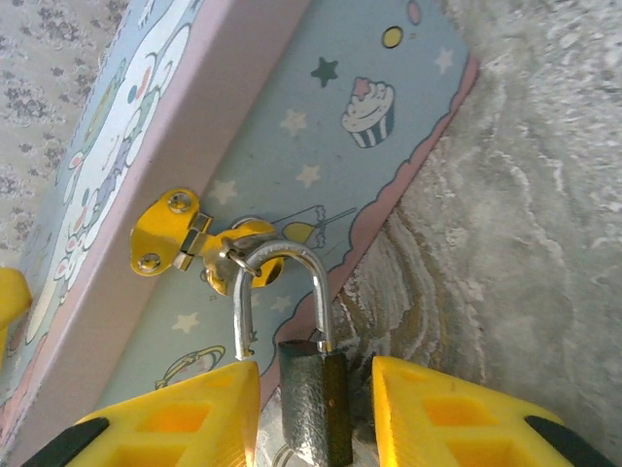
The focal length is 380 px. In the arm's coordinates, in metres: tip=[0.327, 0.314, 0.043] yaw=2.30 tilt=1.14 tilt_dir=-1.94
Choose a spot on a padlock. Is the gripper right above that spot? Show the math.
Padlock: at (314, 369)
Spot straight below the gripper: (324, 378)
Gap right in the picture: about -0.002 m
Gap up in the picture: about 0.003 m
Picture right, in the arm's axes = (cos(yaw), sin(yaw)) = (cos(2.30), sin(2.30)) = (-0.666, 0.746)
Picture up, in the arm's axes = (-sin(yaw), cos(yaw)) = (-0.746, -0.666)
Move = gap right * picture right + gap up * picture up = -0.002 * (-0.666, 0.746) + 0.003 * (-0.746, -0.666) = (-0.001, -0.003) m
Goal = tip + move = (0.327, 0.314) + (-0.001, -0.003) = (0.326, 0.311) m
Length of the move = sqrt((-0.001)^2 + (-0.003)^2) = 0.003 m
Lined up (within 0.02 m)? 0.003 < 0.02, so yes
